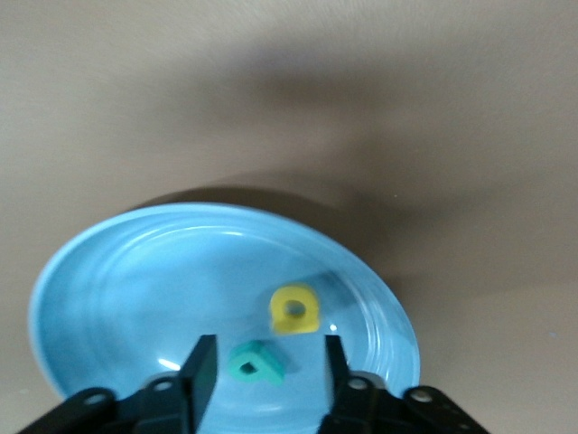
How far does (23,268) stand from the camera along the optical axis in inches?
7.59

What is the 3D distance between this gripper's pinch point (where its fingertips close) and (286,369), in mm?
48

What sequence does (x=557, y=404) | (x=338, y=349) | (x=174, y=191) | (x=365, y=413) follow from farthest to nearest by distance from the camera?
(x=557, y=404) → (x=174, y=191) → (x=338, y=349) → (x=365, y=413)

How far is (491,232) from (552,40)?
0.264 feet

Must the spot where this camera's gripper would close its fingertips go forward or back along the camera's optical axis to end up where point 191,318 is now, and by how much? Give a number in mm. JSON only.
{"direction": "forward", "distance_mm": 28}

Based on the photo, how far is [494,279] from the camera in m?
0.175

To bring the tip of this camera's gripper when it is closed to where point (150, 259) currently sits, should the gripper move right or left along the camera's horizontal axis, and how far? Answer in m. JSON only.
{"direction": "left", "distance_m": 0.060}

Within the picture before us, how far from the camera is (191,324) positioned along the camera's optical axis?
194mm

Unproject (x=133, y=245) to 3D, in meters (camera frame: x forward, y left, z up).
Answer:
(0.167, 0.076, -0.012)

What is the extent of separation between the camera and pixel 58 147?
0.159 m

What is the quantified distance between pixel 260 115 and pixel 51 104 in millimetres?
91

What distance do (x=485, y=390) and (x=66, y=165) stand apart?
0.860 feet

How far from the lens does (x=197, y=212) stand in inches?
5.73

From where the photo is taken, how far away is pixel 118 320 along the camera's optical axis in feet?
0.637

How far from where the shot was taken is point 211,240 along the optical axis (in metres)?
0.166

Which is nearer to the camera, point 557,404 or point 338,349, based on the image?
point 338,349

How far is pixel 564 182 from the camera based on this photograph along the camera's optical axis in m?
0.151

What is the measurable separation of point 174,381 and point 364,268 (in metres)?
0.085

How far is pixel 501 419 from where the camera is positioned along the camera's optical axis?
222mm

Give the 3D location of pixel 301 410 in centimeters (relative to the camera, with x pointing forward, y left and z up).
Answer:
(21.8, -0.6, -11.8)

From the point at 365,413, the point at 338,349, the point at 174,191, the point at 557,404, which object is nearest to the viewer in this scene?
the point at 365,413

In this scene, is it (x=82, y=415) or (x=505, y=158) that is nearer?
(x=82, y=415)

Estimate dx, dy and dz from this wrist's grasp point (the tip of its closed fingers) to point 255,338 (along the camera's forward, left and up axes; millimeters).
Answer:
(32, 10, -4)

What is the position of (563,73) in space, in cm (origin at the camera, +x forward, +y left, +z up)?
(13.2, -10.3, 5.6)

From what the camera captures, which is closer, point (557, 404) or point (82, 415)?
point (82, 415)

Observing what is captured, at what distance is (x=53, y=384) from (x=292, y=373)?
13.1cm

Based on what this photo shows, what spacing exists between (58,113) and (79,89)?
1.6 centimetres
